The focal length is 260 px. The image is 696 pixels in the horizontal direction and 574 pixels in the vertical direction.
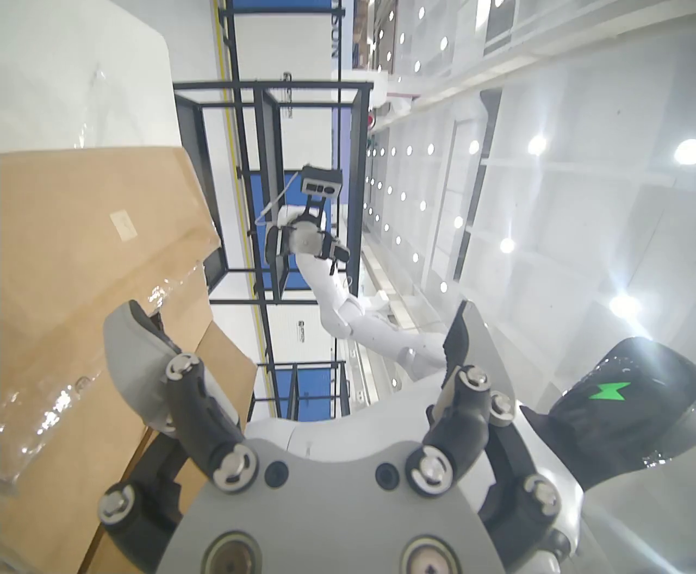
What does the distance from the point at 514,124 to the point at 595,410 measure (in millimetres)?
4768

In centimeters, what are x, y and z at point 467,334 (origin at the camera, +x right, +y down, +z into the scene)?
(5.4, 1.7, 10.3)

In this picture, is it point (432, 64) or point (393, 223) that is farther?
point (393, 223)

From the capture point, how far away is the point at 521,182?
145.90 inches

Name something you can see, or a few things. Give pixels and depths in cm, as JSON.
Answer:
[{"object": "white gridded ceiling", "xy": [570, 217], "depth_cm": 314.8}]

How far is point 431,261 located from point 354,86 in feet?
17.42

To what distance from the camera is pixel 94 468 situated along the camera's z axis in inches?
6.30

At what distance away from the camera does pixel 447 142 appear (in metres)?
4.67

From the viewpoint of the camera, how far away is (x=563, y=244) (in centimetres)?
328.1

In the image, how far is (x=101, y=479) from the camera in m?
0.17

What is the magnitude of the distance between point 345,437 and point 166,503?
1.438 feet

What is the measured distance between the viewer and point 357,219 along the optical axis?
98.9cm

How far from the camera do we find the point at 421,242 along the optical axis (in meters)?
5.91

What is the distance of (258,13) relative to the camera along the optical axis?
7.120 feet

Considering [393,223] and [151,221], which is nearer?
[151,221]

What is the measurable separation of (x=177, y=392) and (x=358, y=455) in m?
0.43

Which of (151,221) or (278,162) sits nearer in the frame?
(151,221)

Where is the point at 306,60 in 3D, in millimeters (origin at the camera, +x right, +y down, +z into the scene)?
(-244, -2155, 2327)
